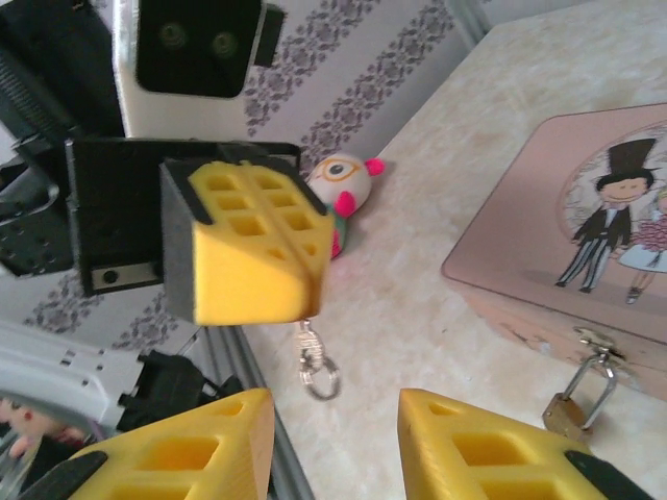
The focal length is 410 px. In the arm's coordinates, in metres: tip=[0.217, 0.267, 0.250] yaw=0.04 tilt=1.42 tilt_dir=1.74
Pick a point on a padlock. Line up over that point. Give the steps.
Padlock: at (571, 408)
Where the gripper would land: below the image
Error right in the image ≈ 0.021 m
Error up in the image ≈ 0.094 m
Image right, in the arm's axes = (cos(yaw), sin(yaw)) = (cos(0.04), sin(0.04)) = (0.999, 0.040)
Image up, in the arm's axes = (-sin(yaw), cos(yaw)) = (-0.040, 0.999)
Move = error right × image right + error up × image up = 0.021 × (0.999, 0.040) + 0.094 × (-0.040, 0.999) = (0.017, 0.095) m
New position = tip + move = (0.217, 0.267) + (0.017, 0.095) = (0.234, 0.362) m
Distance to move = √(0.017² + 0.095²) = 0.097 m
Already lined up (within 0.02 m)? 0.097 ≥ 0.02, so no
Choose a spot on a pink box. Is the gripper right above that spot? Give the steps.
Pink box: at (584, 228)
Where the gripper would land: below the image
Error right in the image ≈ 0.086 m
Error up in the image ≈ 0.165 m
Image right, in the arm's axes = (cos(yaw), sin(yaw)) = (cos(0.04), sin(0.04)) = (0.999, 0.040)
Image up, in the arm's axes = (-sin(yaw), cos(yaw)) = (-0.040, 0.999)
Move = error right × image right + error up × image up = 0.086 × (0.999, 0.040) + 0.165 × (-0.040, 0.999) = (0.079, 0.168) m
New position = tip + move = (0.217, 0.267) + (0.079, 0.168) = (0.296, 0.435) m
Distance to move = √(0.079² + 0.168²) = 0.186 m
Lined up (within 0.02 m)? 0.186 ≥ 0.02, so no
